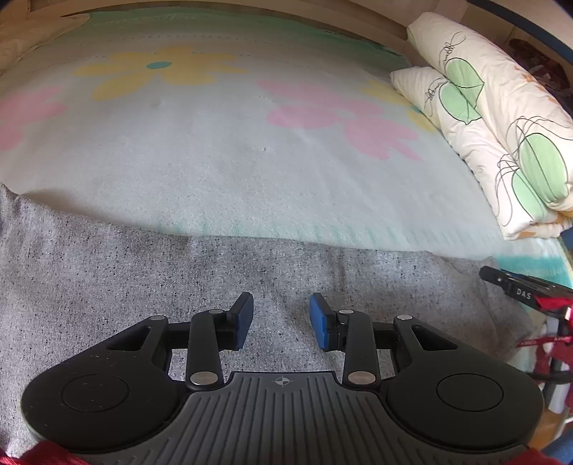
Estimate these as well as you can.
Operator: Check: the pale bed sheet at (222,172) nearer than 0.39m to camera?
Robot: Yes
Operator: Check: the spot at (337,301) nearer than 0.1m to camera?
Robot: No
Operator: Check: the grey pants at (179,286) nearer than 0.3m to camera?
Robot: Yes
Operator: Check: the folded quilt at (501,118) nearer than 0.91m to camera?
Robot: Yes
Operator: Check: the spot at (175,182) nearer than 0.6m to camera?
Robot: Yes
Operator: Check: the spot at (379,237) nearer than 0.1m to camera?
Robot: No
